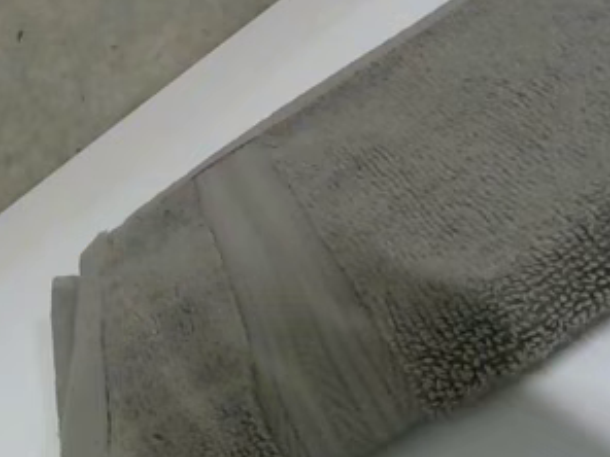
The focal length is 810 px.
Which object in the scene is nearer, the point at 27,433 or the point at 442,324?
the point at 442,324

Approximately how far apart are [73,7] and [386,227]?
0.444 meters

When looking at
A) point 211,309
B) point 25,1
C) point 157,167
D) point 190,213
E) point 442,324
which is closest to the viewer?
point 442,324

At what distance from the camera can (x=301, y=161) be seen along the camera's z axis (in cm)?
31.8

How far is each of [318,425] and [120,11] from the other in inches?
19.49

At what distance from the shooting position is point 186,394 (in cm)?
23.7

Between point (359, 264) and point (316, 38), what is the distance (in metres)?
0.301

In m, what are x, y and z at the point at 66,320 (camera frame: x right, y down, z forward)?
(-0.102, 0.039, 0.342)

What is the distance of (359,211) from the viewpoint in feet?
0.880

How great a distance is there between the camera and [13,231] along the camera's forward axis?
555 mm

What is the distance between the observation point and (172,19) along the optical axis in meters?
0.641

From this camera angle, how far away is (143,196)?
0.453m

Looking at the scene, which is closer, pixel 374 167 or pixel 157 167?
pixel 374 167

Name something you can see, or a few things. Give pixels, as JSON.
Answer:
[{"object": "flat woven band", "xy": [287, 303]}]

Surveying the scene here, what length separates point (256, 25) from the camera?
64.1cm

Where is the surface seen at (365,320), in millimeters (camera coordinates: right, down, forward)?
(16, 25, 224)

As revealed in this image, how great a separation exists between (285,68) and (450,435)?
1.123ft

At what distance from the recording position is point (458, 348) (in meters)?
0.201
